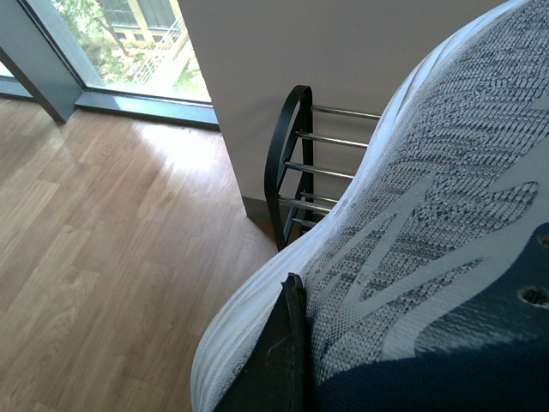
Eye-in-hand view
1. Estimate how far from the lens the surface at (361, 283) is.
7.8 cm
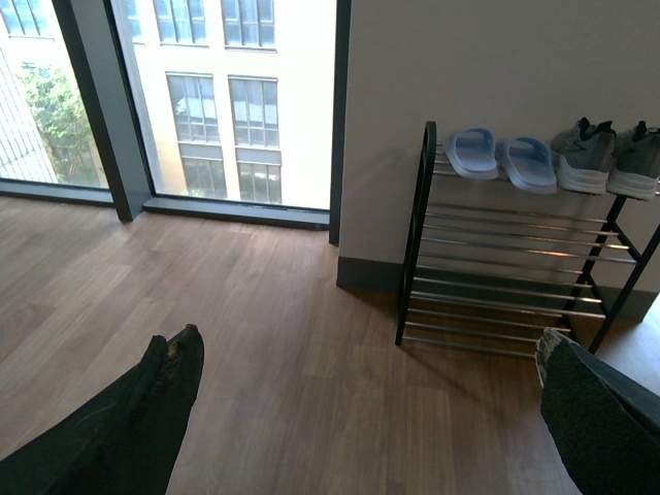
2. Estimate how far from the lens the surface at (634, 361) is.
99.6 cm
